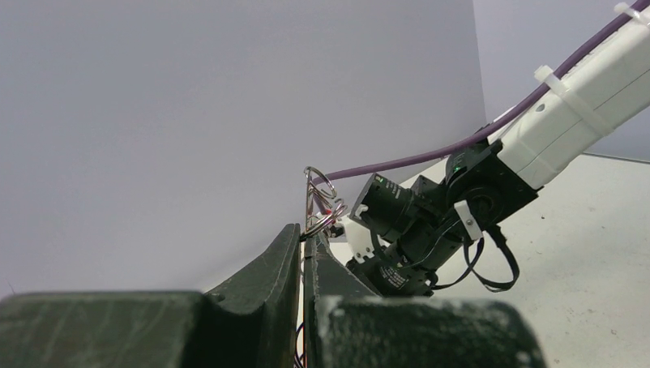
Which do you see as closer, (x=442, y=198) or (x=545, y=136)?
(x=545, y=136)

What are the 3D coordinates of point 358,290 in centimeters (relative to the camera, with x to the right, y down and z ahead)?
(0.8, 2.4, 7.9)

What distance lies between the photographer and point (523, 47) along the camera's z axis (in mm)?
851

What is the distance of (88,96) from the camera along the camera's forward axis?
0.577 meters

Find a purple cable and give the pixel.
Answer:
(397,164)

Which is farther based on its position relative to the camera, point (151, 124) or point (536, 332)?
point (151, 124)

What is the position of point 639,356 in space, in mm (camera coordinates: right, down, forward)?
(338, 185, 377)

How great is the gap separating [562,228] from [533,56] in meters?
0.464

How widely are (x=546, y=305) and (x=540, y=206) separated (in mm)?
245

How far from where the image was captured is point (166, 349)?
3.0 centimetres

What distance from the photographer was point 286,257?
0.338 feet

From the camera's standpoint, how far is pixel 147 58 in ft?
1.985

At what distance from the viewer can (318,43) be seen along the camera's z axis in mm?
745

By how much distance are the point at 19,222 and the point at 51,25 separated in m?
0.328

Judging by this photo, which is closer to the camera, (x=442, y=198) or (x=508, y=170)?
(x=508, y=170)

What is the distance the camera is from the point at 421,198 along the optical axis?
1.127 feet

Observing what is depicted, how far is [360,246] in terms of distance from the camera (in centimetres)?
41.7

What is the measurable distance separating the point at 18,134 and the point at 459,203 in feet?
2.162
